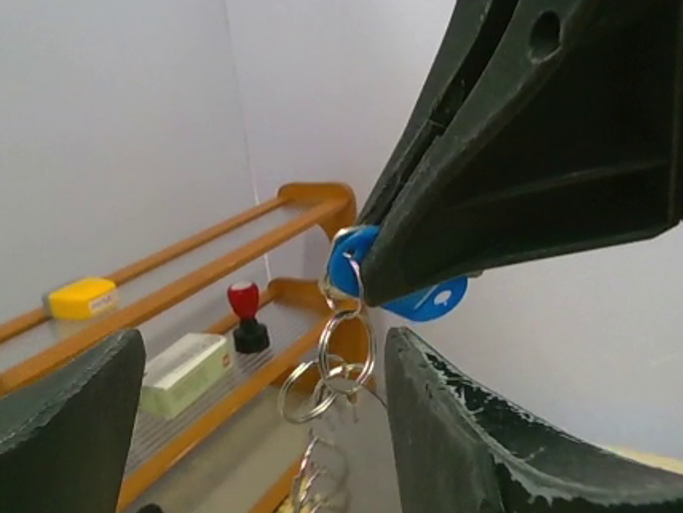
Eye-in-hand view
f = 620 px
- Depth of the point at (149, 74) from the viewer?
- 728 millimetres
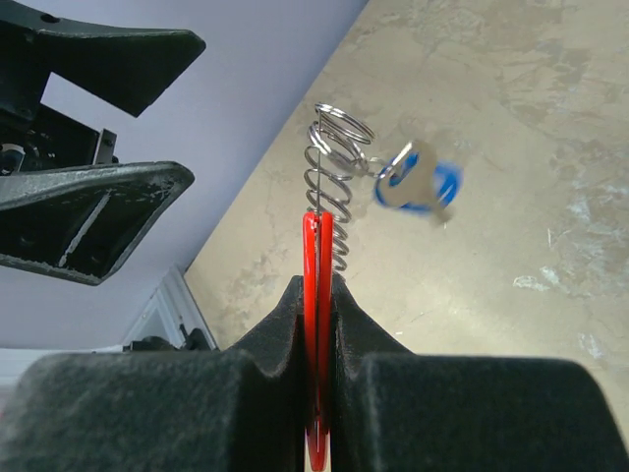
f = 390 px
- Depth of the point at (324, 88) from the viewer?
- 714 millimetres
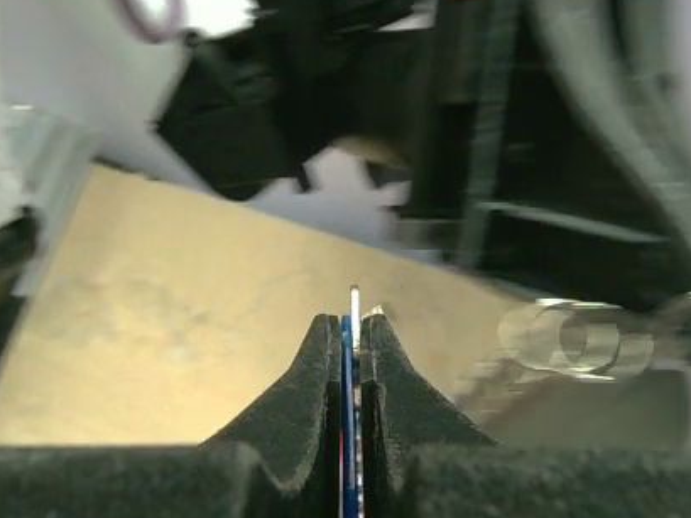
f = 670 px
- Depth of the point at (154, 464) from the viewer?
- 34 millimetres
